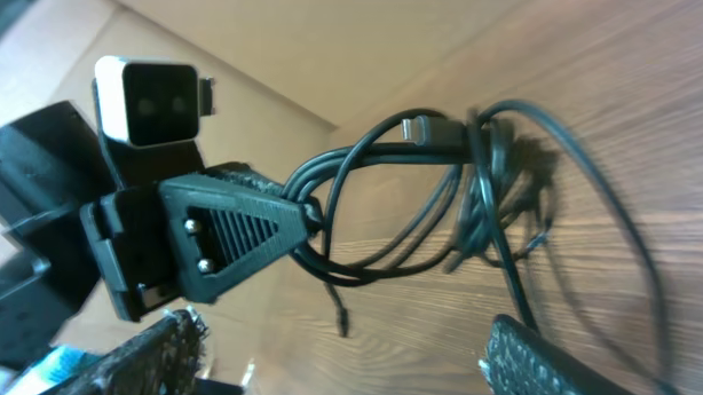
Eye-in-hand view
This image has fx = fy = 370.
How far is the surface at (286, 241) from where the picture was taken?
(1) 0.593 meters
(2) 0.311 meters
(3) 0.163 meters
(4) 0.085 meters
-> (3)
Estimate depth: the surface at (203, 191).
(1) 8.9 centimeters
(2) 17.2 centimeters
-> (2)
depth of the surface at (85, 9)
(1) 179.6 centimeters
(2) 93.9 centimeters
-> (2)
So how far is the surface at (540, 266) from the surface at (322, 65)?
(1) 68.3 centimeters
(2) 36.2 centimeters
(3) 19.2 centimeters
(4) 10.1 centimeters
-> (1)
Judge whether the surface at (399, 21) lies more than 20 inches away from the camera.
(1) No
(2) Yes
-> (2)
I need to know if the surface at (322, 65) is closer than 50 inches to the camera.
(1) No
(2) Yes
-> (2)
